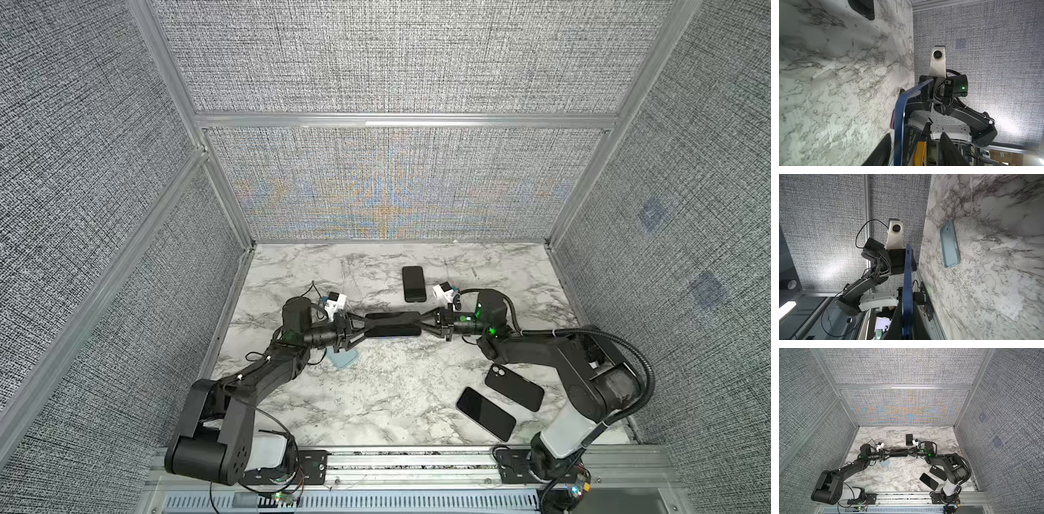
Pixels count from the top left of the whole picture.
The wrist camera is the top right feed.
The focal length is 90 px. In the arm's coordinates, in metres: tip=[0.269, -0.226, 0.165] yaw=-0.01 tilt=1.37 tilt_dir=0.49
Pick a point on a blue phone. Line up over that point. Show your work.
Blue phone: pixel (899, 122)
Where the gripper would land: (803, 125)
Error right in the picture ≈ -0.030 m (measured in the arm's xy plane; from this camera angle, the point appears right of the landing spot)
Error up in the picture ≈ 0.026 m
Picture right, in the arm's axes = (cos(yaw), sin(yaw)) = (cos(-0.01), sin(-0.01)) = (1.000, -0.010)
Picture up, in the arm's axes = (-sin(yaw), cos(yaw)) = (0.010, 1.000)
Move = error right × picture right + error up × picture up = -0.030 × (1.000, -0.010) + 0.026 × (0.010, 1.000) = (-0.030, 0.026) m
New position = tip + move = (0.269, -0.226) + (-0.030, 0.026) = (0.239, -0.200) m
Distance to move = √((-0.030)² + 0.026²) = 0.040 m
Lined up before moving (within 0.02 m)? 0.040 ≥ 0.02, so no
